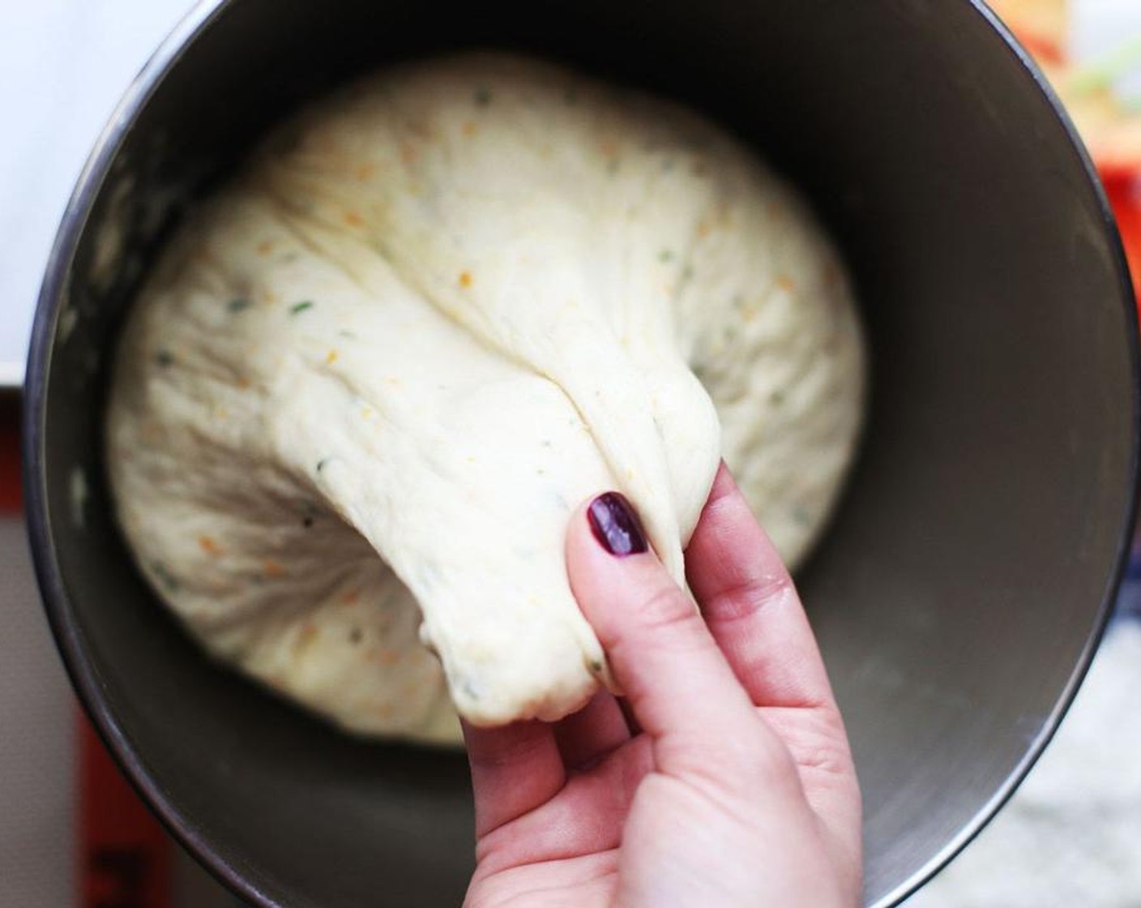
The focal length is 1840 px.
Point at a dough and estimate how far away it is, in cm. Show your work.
Location: (467, 385)
Endpoints: (136, 556), (803, 208)
Apparent size = √((803 - 136)² + (556 - 208)²) = 752 px
Real size ≈ 18.0 cm
Depth = focal length · real size / apparent size = 1840 · 18.0 / 752 = 44.0 cm
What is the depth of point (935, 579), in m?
0.466
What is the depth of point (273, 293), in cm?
43.2
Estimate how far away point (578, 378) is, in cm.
40.5
